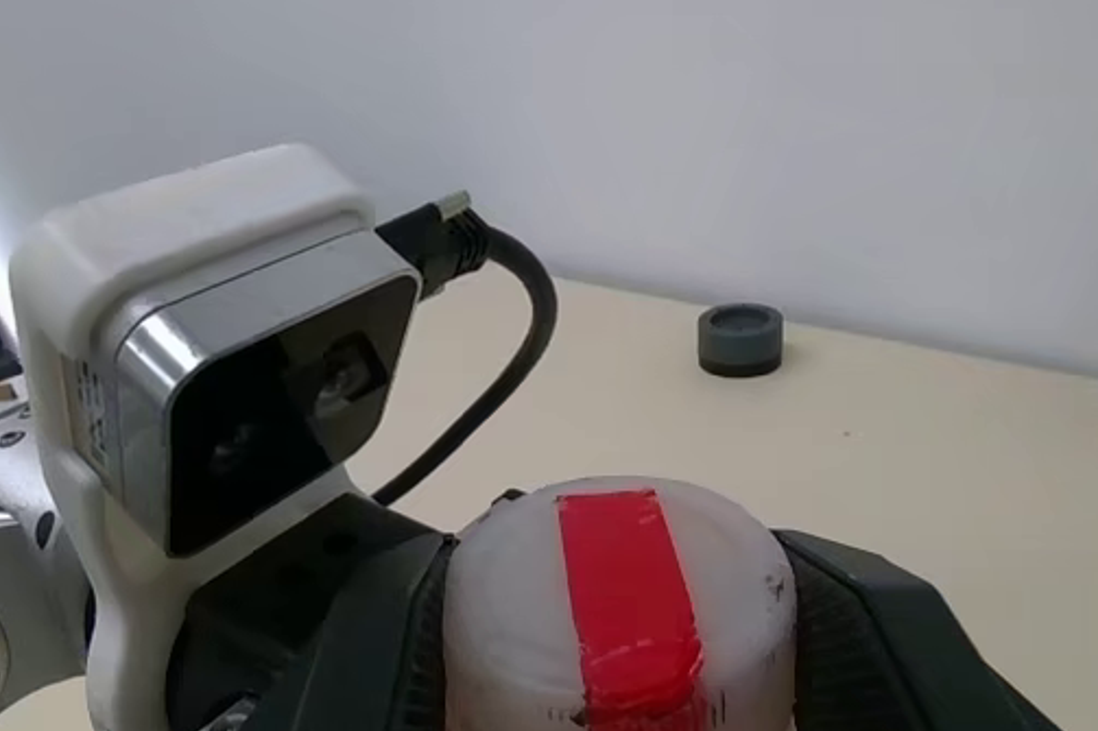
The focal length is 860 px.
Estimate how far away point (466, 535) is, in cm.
10.0
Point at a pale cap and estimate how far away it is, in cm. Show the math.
Position in the image: (621, 609)
Edge pixels: (448, 664), (793, 664)
Span in pixels = 793 - 448 = 345 px
Physical span ≈ 3.5 cm
Depth = focal length × physical span / span in pixels = 860 × 3.5 / 345 = 8.7 cm
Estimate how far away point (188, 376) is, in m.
0.099
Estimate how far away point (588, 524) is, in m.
0.094
